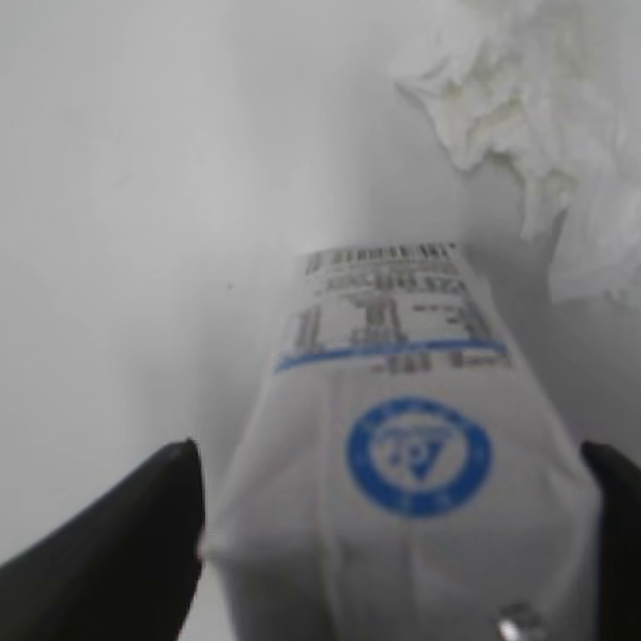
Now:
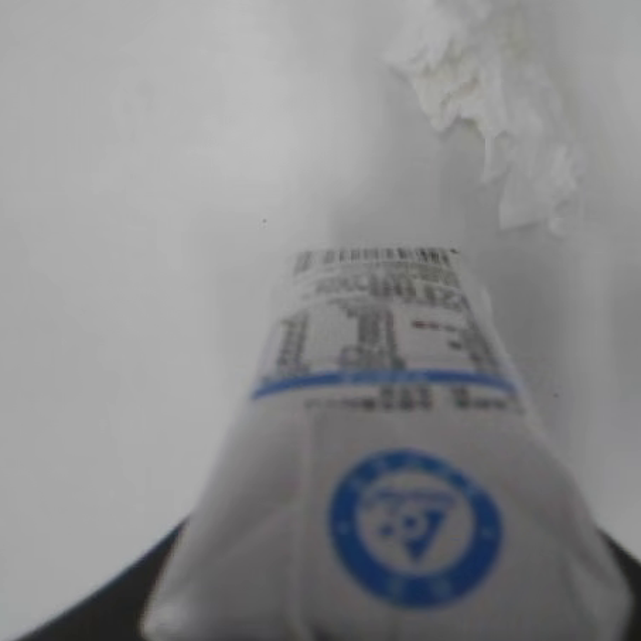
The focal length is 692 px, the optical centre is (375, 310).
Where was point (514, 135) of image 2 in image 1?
[567, 174]
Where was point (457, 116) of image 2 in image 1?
[489, 149]
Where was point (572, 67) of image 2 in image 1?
[639, 86]
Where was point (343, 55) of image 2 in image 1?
[337, 73]
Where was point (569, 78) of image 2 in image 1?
[635, 100]
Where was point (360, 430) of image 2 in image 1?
moved
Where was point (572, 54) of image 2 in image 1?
[639, 69]
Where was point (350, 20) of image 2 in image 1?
[346, 27]
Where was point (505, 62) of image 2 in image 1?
[556, 77]
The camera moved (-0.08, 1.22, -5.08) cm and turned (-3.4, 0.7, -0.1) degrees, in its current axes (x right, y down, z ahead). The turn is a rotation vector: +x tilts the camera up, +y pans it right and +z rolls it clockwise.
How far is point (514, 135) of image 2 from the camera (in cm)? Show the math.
Same point in image 1: (567, 174)
Lens distortion: small
Without the rotation = (567, 174) rotated by (3.4, -0.7, 0.1) degrees = (561, 132)
Parallax in x = 561 − 514 = 47 px
Pixels from centre = 561 − 375 = 186 px
Depth = (focal length × move right − pixels from centre × move ahead) / parallax = (692 × (-0.08) − 186 × (-5.08)) / 47 = (-55.36 − (-944.88)) / 47 = 889.52 / 47 = 18.9 cm
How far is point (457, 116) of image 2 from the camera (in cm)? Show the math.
Same point in image 1: (489, 149)
Lens distortion: small
Without the rotation = (489, 149) rotated by (3.4, -0.7, 0.1) degrees = (482, 106)
Parallax in x = 482 − 457 = 25 px
Pixels from centre = 482 − 375 = 107 px
Depth = (focal length × move right − pixels from centre × move ahead) / parallax = (692 × (-0.08) − 107 × (-5.08)) / 25 = (-55.36 − (-543.56)) / 25 = 488.2 / 25 = 19.5 cm
